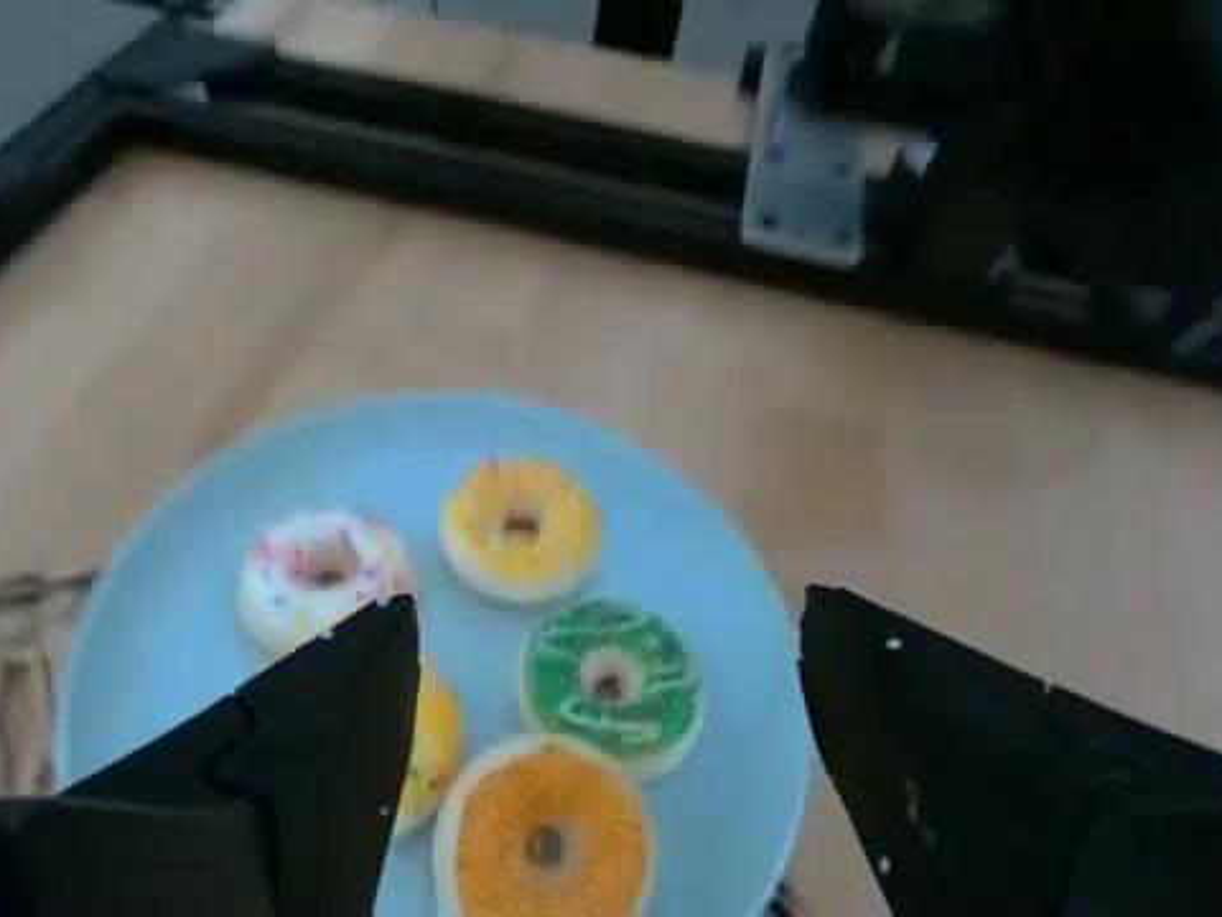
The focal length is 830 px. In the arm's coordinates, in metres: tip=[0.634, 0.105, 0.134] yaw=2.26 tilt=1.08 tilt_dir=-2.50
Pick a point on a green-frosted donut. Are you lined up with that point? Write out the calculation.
Green-frosted donut: at (607, 666)
Going straight down, the gripper lands at: (544, 810)
Gap right in the image ≈ 0.015 m
Gap up in the image ≈ 0.034 m
Image right, in the arm's axes = (cos(yaw), sin(yaw)) = (cos(2.26), sin(2.26)) = (-0.636, 0.772)
Image up, in the arm's axes = (-sin(yaw), cos(yaw)) = (-0.772, -0.636)
Move = gap right * image right + gap up * image up = 0.015 * (-0.636, 0.772) + 0.034 * (-0.772, -0.636) = (-0.036, -0.010) m
New position = tip + move = (0.634, 0.105) + (-0.036, -0.010) = (0.598, 0.095) m
Distance to move = sqrt((-0.036)^2 + (-0.010)^2) = 0.037 m
Lined up (within 0.02 m)? 0.037 >= 0.02, so no
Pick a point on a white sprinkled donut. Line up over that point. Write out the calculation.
White sprinkled donut: at (324, 569)
Going straight down, the gripper lands at: (544, 810)
Gap right in the image ≈ -0.053 m
Gap up in the image ≈ 0.058 m
Image right, in the arm's axes = (cos(yaw), sin(yaw)) = (cos(2.26), sin(2.26)) = (-0.636, 0.772)
Image up, in the arm's axes = (-sin(yaw), cos(yaw)) = (-0.772, -0.636)
Move = gap right * image right + gap up * image up = -0.053 * (-0.636, 0.772) + 0.058 * (-0.772, -0.636) = (-0.011, -0.078) m
New position = tip + move = (0.634, 0.105) + (-0.011, -0.078) = (0.623, 0.027) m
Distance to move = sqrt((-0.011)^2 + (-0.078)^2) = 0.079 m
Lined up already (within 0.02 m)? 0.079 >= 0.02, so no
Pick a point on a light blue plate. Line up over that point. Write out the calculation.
Light blue plate: at (380, 454)
Going straight down, the gripper lands at: (544, 810)
Gap right in the image ≈ -0.044 m
Gap up in the image ≈ 0.097 m
Image right, in the arm's axes = (cos(yaw), sin(yaw)) = (cos(2.26), sin(2.26)) = (-0.636, 0.772)
Image up, in the arm's axes = (-sin(yaw), cos(yaw)) = (-0.772, -0.636)
Move = gap right * image right + gap up * image up = -0.044 * (-0.636, 0.772) + 0.097 * (-0.772, -0.636) = (-0.047, -0.096) m
New position = tip + move = (0.634, 0.105) + (-0.047, -0.096) = (0.587, 0.009) m
Distance to move = sqrt((-0.047)^2 + (-0.096)^2) = 0.107 m
Lined up already (within 0.02 m)? 0.107 >= 0.02, so no
